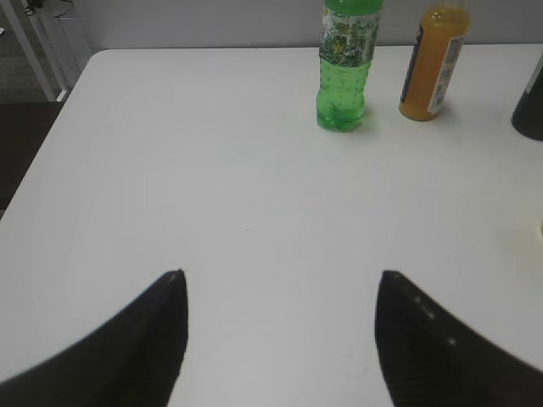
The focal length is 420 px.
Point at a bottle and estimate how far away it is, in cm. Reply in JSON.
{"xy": [349, 20], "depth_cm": 44.2}
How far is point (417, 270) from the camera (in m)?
0.400
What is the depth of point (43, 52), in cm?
164.1
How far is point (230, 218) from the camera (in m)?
0.447
